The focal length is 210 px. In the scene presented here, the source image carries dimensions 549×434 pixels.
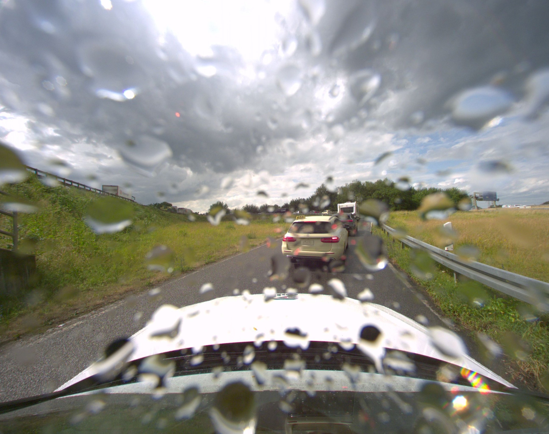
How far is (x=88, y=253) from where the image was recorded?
7.07 metres

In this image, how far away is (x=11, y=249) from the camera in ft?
13.9

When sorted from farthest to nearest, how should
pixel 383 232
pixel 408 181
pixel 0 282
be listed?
pixel 408 181, pixel 383 232, pixel 0 282

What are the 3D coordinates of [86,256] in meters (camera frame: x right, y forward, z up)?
(-6.66, 7.14, -1.41)

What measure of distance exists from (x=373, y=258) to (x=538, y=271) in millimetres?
3663

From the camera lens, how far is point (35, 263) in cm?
455

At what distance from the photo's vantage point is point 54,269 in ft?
17.2

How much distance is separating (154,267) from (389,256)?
795 cm

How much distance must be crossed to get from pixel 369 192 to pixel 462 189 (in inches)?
970

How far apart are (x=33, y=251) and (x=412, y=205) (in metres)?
73.1

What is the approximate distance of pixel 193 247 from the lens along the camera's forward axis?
10948 mm

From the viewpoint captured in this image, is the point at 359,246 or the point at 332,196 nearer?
the point at 359,246

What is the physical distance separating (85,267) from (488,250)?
1307 centimetres

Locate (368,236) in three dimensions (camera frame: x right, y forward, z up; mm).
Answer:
(5625, 12858, -1255)

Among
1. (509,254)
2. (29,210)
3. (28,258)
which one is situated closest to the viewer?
(28,258)

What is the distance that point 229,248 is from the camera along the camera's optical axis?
10.6 meters

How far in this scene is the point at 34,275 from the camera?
4.50m

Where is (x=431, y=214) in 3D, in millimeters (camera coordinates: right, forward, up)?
(29483, 39473, 240)

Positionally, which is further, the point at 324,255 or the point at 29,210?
the point at 29,210

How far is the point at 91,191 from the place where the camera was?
2517cm

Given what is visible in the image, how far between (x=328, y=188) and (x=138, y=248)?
246 feet

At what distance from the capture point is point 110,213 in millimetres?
18641

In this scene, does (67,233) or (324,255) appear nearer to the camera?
(324,255)
